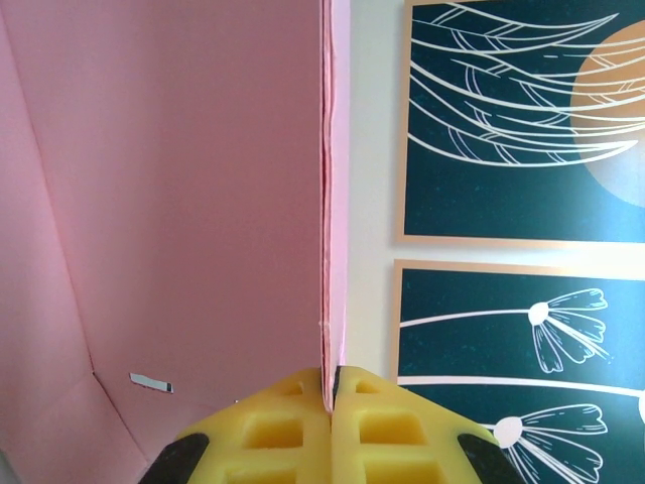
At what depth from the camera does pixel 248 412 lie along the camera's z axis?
7.1 cm

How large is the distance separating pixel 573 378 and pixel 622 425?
0.07 metres

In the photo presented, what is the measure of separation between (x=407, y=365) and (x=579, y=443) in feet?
0.71

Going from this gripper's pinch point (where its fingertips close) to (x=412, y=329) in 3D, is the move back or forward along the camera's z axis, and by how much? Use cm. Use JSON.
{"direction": "forward", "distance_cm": 41.5}

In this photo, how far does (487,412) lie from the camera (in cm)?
48.6

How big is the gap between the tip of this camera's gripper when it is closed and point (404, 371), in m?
0.45

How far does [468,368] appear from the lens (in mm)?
493

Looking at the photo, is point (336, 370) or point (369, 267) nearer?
point (336, 370)

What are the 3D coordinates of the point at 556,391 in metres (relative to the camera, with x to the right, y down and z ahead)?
(0.281, 0.174, 0.472)

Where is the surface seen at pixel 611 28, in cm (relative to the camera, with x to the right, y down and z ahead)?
(35.0, -26.3, 47.7)

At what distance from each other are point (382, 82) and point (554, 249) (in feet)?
1.00

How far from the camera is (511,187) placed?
0.49 m

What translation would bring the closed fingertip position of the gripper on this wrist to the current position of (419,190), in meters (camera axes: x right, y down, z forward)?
(0.124, -0.107, 0.420)

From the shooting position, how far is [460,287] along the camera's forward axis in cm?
49.9

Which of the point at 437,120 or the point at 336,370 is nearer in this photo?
the point at 336,370

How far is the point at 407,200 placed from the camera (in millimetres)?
515

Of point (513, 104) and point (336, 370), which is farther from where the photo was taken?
point (513, 104)

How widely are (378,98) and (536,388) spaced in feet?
1.36

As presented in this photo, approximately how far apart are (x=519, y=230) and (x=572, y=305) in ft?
0.35

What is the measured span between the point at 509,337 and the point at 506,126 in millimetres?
262

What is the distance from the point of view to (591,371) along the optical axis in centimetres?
46.6

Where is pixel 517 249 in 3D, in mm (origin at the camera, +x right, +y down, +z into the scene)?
(240, 4, 487)

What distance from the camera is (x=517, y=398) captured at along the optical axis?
480 millimetres

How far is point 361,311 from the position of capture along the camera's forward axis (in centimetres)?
52.1

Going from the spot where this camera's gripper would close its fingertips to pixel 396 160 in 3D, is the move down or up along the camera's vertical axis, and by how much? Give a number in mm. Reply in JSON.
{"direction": "up", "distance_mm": 146}
